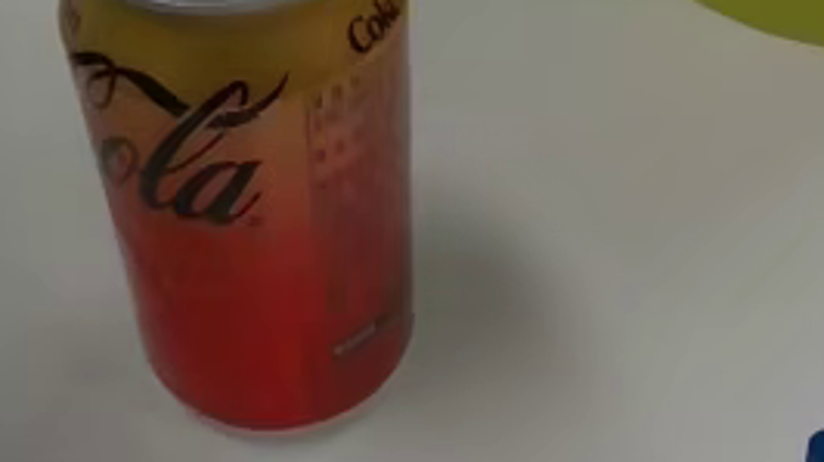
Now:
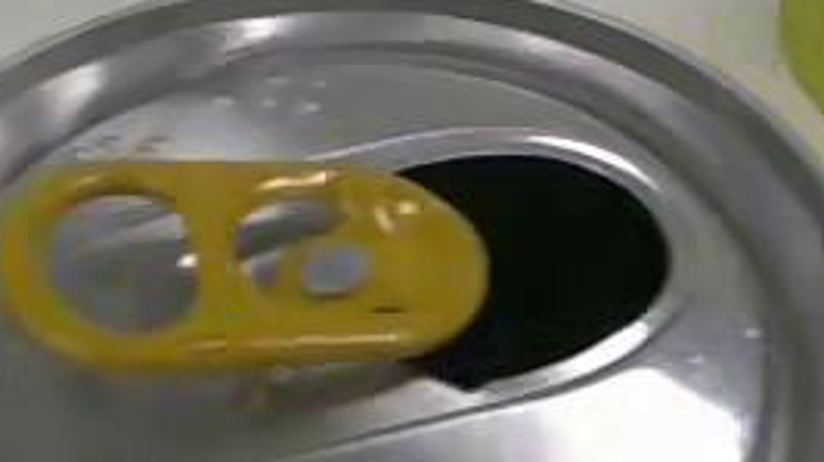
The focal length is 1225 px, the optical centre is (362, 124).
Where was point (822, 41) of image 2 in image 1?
out of view
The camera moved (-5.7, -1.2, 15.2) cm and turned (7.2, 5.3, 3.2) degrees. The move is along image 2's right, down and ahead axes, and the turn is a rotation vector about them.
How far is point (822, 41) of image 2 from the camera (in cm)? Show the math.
Same point in image 1: out of view, so can't triangulate
Depth ≈ 28.9 cm
